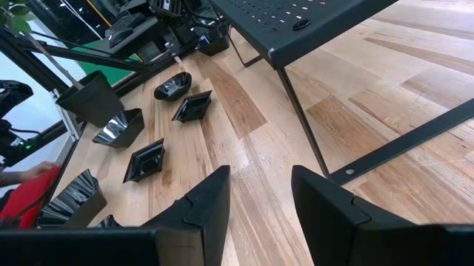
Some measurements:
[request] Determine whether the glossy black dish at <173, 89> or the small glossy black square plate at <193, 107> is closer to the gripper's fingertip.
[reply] small glossy black square plate
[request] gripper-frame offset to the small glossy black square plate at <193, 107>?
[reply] left: 9.1 cm / down: 4.5 cm / forward: 29.7 cm
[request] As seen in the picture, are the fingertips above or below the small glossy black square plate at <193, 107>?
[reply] below
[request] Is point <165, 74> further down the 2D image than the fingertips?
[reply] no
